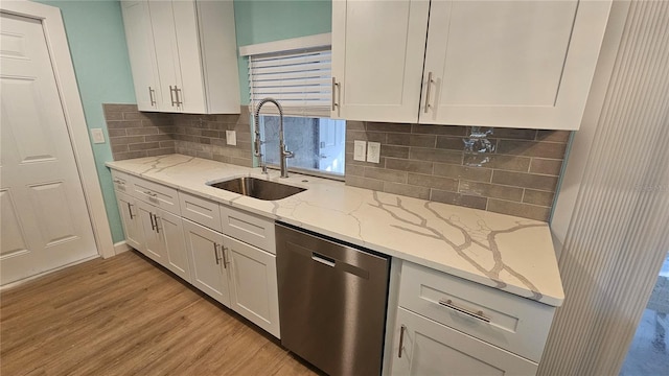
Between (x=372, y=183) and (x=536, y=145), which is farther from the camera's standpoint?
(x=372, y=183)

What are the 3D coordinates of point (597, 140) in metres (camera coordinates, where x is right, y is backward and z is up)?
(1.04, -1.09, 0.19)

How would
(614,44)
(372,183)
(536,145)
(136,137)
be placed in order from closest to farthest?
(614,44) → (536,145) → (372,183) → (136,137)

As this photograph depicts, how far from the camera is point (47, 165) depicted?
2.23 metres

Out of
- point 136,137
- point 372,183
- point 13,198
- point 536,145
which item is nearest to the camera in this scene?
point 536,145

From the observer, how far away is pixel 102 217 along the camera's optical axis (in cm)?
255

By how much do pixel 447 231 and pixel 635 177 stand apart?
2.35 feet

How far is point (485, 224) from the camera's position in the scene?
1248 millimetres

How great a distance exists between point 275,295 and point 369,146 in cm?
102

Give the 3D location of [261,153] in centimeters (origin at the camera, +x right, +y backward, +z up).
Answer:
(-60, -226, 29)

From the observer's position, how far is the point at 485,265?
92 centimetres

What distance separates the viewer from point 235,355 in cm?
163

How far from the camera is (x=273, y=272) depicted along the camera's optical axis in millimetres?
1489

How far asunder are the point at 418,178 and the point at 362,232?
1.94 feet

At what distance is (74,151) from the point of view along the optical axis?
233 cm

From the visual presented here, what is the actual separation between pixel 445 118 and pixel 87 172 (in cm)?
292

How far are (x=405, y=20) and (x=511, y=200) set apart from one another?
0.95m

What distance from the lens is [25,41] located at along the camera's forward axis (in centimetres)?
200

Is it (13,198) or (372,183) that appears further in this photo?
(13,198)

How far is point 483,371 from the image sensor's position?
0.97 m

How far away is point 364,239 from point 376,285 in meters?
0.20

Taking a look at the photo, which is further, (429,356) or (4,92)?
(4,92)

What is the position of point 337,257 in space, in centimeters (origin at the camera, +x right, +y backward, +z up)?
(1, -120, -30)
